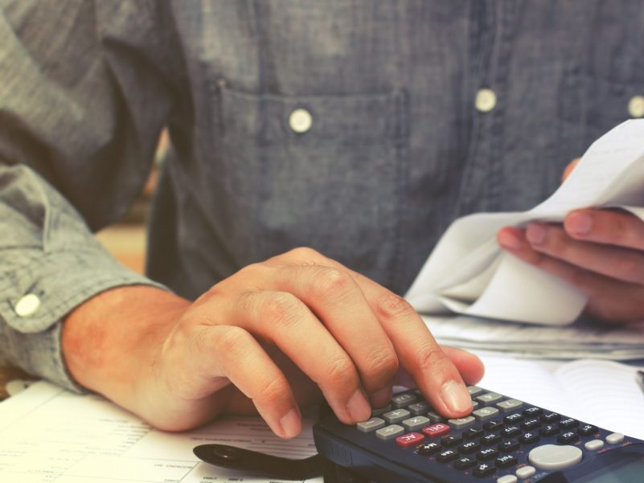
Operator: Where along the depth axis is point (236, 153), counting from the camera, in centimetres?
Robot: ~80.7 centimetres
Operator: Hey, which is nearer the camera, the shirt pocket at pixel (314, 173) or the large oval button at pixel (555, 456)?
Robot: the large oval button
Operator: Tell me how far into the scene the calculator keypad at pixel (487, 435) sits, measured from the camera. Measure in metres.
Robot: ~0.447 metres
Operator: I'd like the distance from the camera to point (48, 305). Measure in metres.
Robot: ~0.602 metres
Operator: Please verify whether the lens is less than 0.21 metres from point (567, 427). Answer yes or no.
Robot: no
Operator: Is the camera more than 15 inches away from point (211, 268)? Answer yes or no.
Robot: yes
